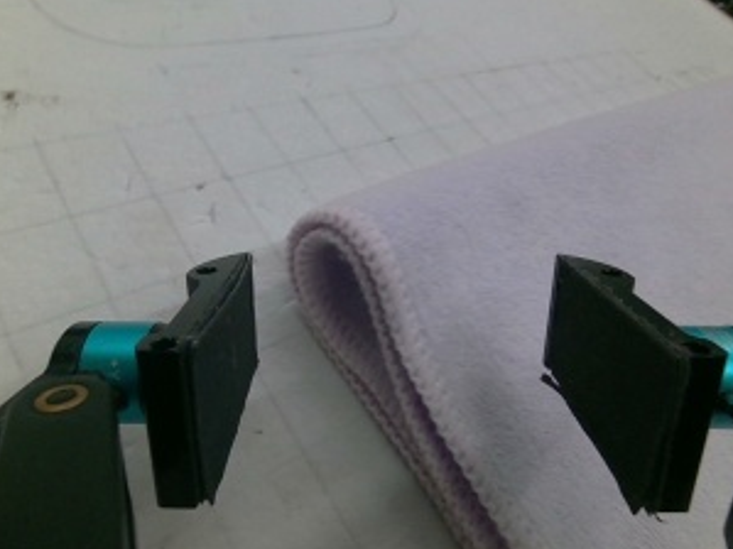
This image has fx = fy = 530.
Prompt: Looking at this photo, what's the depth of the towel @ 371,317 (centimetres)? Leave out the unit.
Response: 9.4

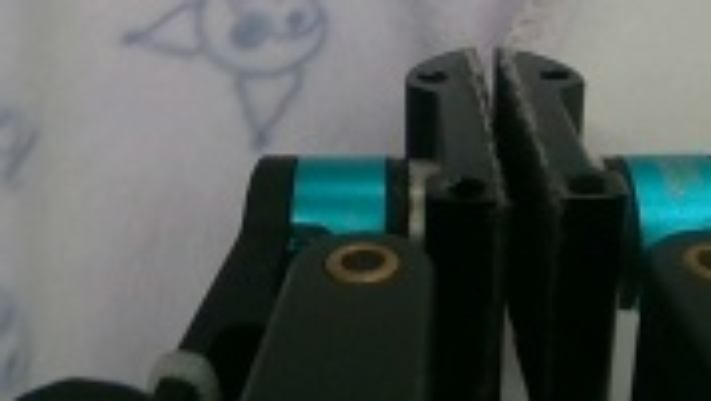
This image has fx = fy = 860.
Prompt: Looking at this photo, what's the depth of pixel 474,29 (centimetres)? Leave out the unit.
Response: 11.5

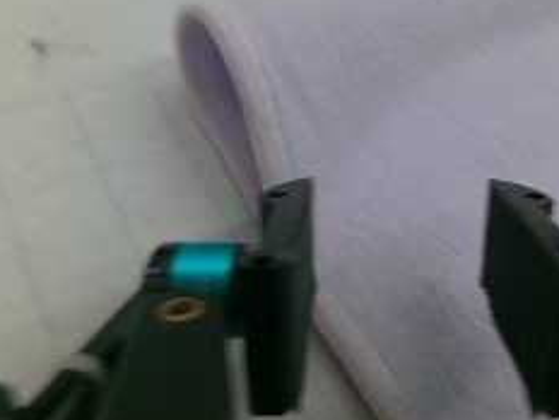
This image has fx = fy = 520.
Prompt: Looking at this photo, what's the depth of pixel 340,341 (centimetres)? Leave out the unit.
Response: 8.9

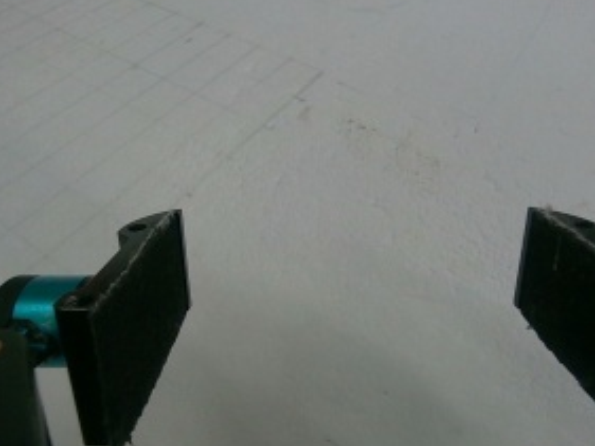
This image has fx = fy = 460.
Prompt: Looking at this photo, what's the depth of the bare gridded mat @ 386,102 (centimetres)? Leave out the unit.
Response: 20.8

